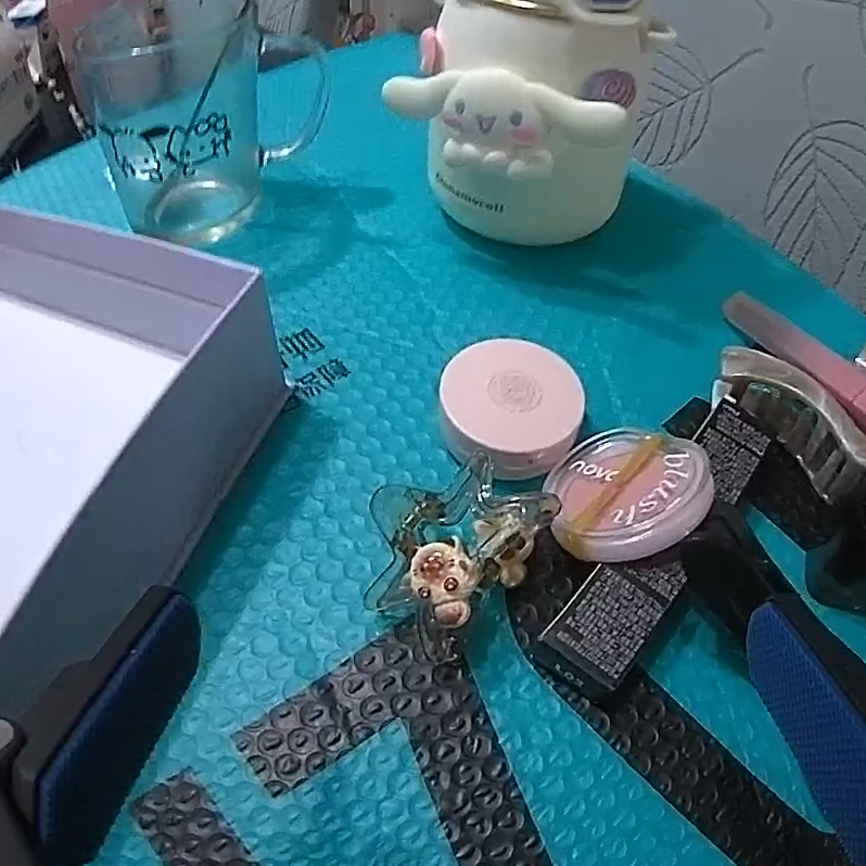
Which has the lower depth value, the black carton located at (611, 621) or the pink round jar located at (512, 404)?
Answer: the black carton
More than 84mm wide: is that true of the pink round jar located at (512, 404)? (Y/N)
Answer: N
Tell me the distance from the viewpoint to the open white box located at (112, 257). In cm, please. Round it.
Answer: 23cm
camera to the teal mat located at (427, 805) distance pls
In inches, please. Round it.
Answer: 6in
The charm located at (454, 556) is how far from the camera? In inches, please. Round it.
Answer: 7in
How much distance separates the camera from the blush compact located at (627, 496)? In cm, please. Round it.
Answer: 19cm
